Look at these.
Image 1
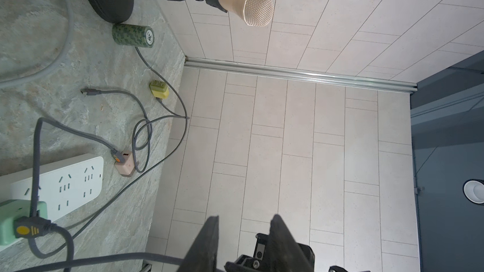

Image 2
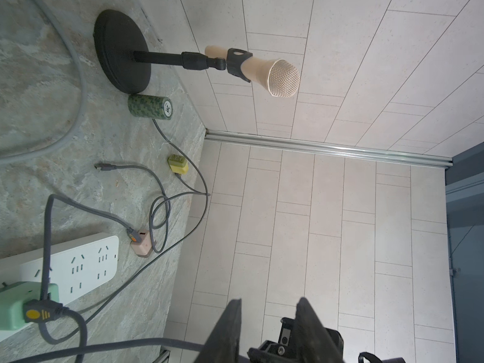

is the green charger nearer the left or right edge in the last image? Left.
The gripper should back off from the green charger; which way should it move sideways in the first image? Right.
